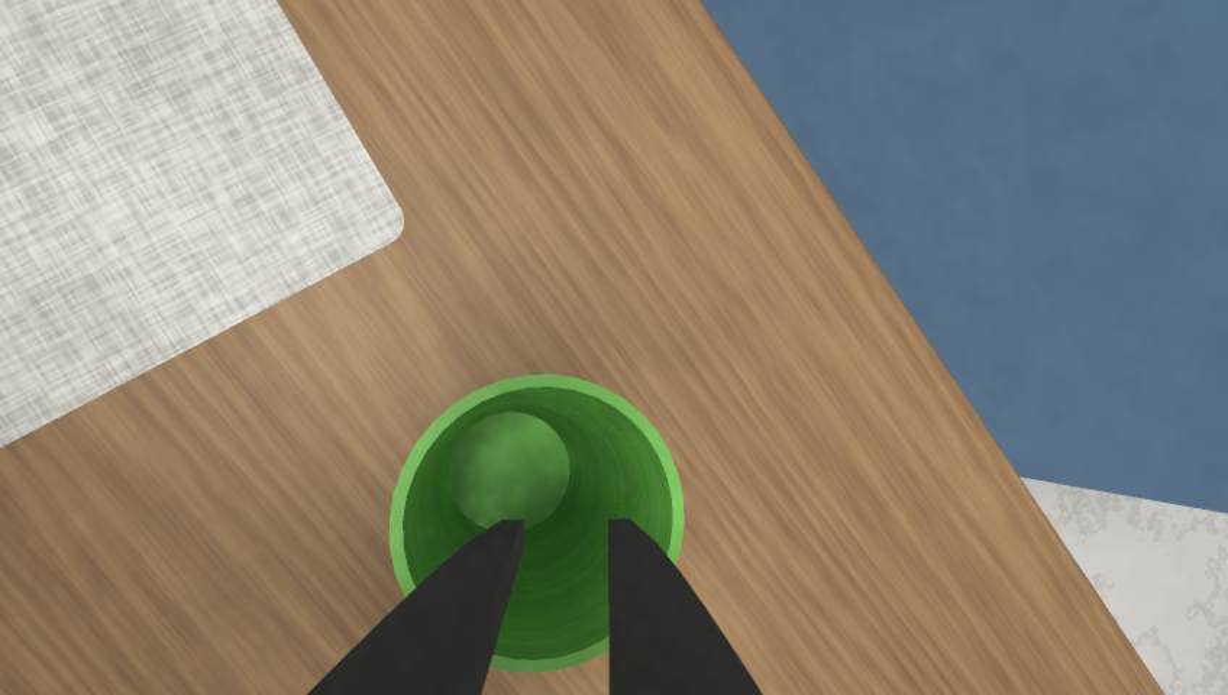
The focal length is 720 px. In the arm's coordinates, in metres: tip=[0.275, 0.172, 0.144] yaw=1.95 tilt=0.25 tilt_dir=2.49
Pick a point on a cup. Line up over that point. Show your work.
Cup: pixel (546, 485)
Going straight down, the gripper lands at: (523, 476)
Offset right in the picture ≈ 0.008 m
Offset up in the picture ≈ -0.003 m
Picture right, in the arm's axes = (cos(yaw), sin(yaw)) = (cos(1.95), sin(1.95)) = (-0.370, 0.929)
Picture up, in the arm's axes = (-sin(yaw), cos(yaw)) = (-0.929, -0.370)
Move = offset right × picture right + offset up × picture up = 0.008 × (-0.370, 0.929) + (-0.003) × (-0.929, -0.370) = (0.000, 0.009) m
Target = tip + move = (0.275, 0.172) + (0.000, 0.009) = (0.275, 0.181) m
Distance to move = √(0.000² + 0.009²) = 0.009 m
Lined up already (within 0.02 m)? 0.009 < 0.02, so yes
